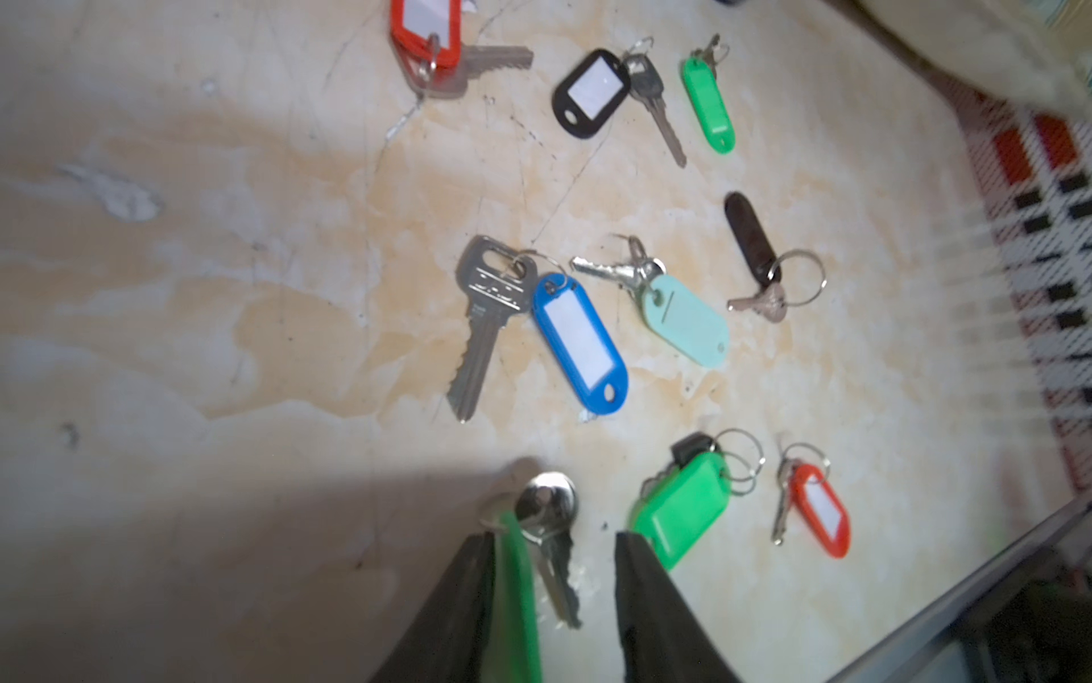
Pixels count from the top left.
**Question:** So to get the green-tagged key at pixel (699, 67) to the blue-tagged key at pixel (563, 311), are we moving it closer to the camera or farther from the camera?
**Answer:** Closer

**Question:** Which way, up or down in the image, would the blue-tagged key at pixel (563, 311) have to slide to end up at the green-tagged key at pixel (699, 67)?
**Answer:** Up

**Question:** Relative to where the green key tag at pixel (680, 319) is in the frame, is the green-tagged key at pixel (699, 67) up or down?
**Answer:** Up

